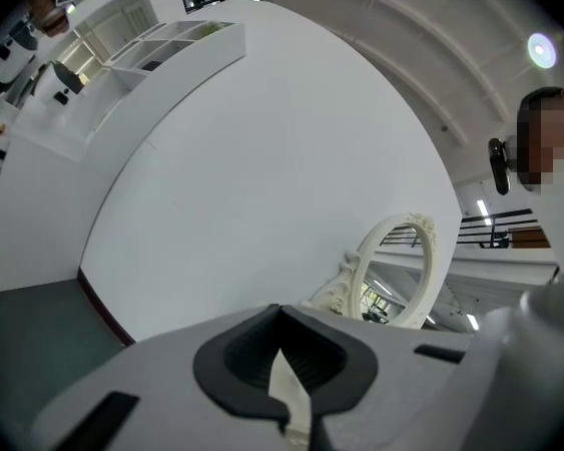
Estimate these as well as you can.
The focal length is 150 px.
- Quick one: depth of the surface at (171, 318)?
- 52.7 cm
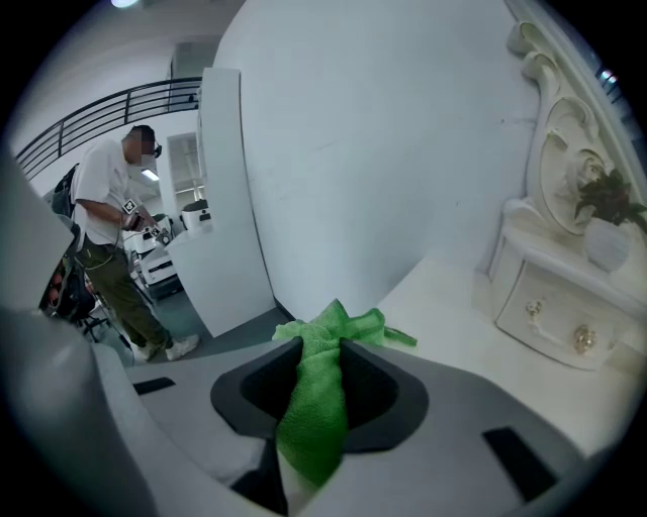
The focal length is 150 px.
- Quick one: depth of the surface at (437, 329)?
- 12.4 cm
